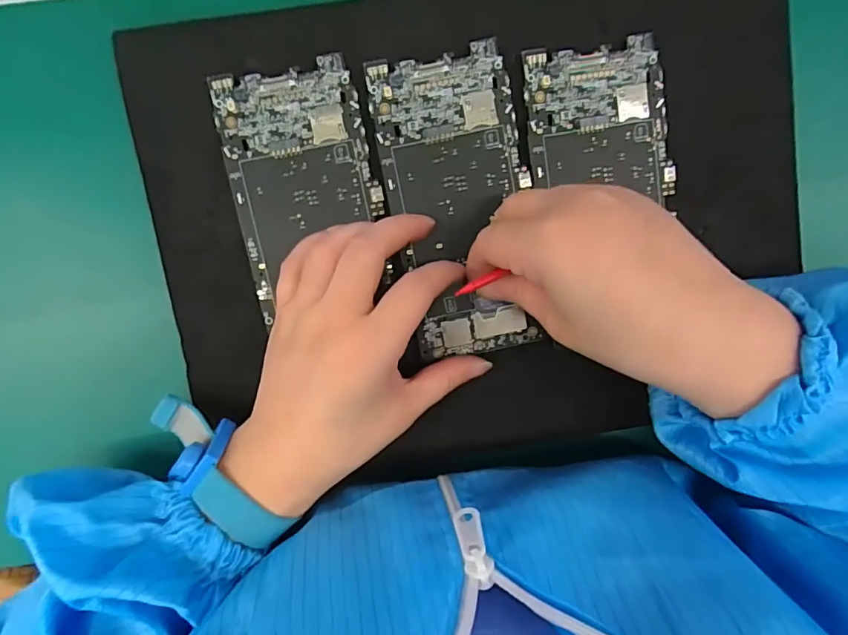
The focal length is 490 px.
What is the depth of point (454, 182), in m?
0.260
